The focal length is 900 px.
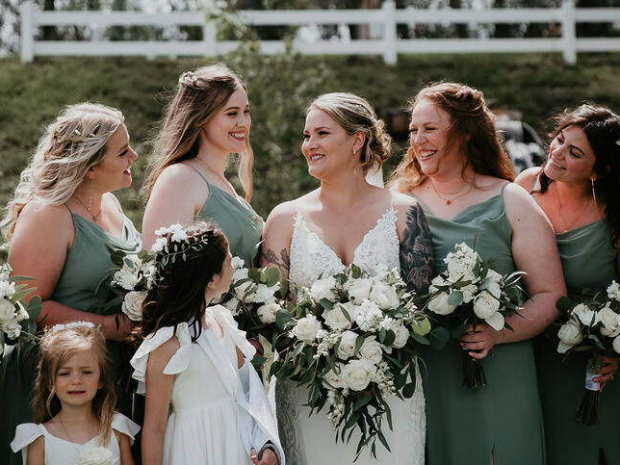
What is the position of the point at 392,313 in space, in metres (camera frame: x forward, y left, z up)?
(4.25, -0.39, -0.38)

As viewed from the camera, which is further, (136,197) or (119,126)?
(136,197)

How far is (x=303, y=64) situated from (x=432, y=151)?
7.84 m

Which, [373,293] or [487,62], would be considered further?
[487,62]

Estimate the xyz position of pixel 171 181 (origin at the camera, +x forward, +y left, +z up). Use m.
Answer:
(4.68, 0.73, 0.27)

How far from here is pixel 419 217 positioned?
4775 mm

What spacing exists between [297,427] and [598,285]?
5.99 ft

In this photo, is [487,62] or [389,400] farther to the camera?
[487,62]

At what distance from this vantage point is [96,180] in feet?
15.5

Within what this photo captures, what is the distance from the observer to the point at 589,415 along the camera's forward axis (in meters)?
4.80

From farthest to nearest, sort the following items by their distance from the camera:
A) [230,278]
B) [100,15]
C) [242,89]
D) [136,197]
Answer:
[100,15] > [136,197] > [242,89] > [230,278]

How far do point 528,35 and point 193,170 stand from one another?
25.8 metres

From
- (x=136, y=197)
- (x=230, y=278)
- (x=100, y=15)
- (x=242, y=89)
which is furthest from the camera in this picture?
(x=100, y=15)

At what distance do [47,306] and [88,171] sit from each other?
2.41 feet

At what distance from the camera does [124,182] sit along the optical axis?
15.9 feet

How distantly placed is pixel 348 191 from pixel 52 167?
157cm

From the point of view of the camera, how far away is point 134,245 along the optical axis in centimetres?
490

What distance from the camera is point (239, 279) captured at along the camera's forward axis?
4416 mm

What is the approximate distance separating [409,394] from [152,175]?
1.82 meters

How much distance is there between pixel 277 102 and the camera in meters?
10.2

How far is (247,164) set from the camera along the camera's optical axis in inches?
213

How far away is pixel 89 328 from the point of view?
4.21 metres

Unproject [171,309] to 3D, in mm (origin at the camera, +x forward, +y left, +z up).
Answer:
(3988, 618, -344)
